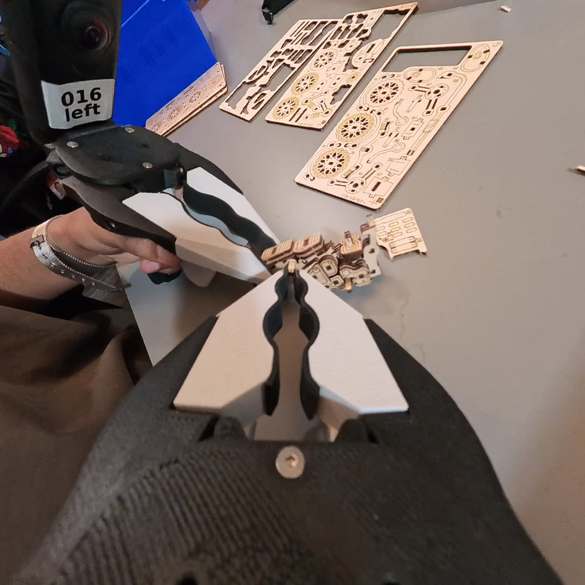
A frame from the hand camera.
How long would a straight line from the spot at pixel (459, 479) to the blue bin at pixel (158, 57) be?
Roughly 56.9 cm in a straight line.
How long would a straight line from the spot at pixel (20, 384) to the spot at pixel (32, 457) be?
Roughly 8.5 cm in a straight line.
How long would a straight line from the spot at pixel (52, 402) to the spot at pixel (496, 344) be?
Roughly 30.8 cm in a straight line.
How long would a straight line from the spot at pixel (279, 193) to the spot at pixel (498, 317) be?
Roughly 19.3 cm in a straight line.
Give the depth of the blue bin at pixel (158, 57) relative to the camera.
Approximately 37.7 cm.
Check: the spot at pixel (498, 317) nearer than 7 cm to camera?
No.
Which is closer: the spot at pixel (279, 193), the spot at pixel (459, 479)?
The spot at pixel (459, 479), it seems.
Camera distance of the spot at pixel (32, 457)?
About 15.7 cm from the camera.
